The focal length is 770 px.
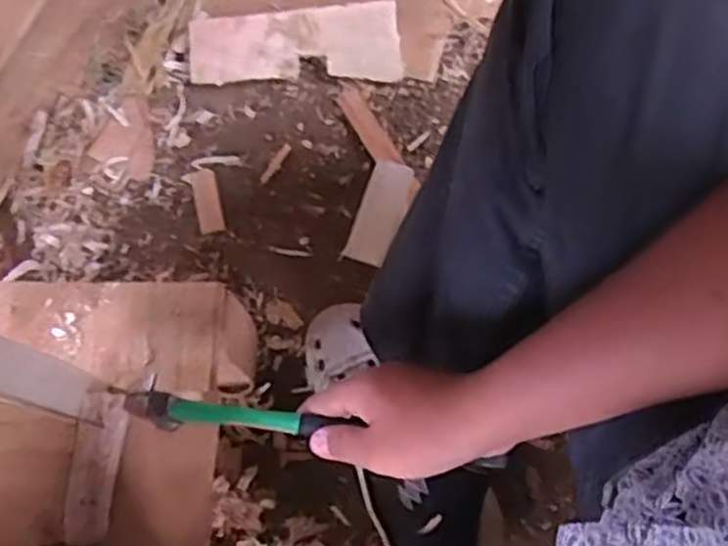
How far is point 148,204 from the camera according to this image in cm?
86.3

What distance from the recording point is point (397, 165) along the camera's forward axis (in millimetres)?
782

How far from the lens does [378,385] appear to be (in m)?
0.48

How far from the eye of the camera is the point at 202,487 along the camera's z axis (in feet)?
1.93

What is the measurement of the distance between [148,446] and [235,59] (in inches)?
18.30

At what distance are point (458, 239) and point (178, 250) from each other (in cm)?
40.8

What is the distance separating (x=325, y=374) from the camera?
2.305 feet

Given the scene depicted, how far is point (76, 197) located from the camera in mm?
861

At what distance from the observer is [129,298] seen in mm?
664

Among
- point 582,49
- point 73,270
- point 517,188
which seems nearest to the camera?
point 582,49

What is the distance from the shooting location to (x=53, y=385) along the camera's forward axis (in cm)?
57.2

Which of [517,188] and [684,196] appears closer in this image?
[684,196]

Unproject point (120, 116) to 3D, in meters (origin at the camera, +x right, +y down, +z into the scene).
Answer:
(-0.278, -0.179, 0.897)

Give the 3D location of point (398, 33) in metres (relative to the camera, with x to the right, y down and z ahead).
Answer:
(0.038, -0.263, 0.843)

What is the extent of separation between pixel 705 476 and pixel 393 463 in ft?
0.64

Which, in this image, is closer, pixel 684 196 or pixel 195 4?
pixel 684 196

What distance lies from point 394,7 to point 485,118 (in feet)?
1.28

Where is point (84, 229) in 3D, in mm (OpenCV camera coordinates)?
(-298, -47, 840)

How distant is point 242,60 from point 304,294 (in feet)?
0.92

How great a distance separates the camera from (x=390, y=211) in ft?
2.55

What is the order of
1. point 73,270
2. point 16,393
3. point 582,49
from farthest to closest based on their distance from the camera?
point 73,270, point 16,393, point 582,49

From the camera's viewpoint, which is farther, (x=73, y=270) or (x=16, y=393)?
(x=73, y=270)

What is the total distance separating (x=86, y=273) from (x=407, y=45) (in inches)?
16.71
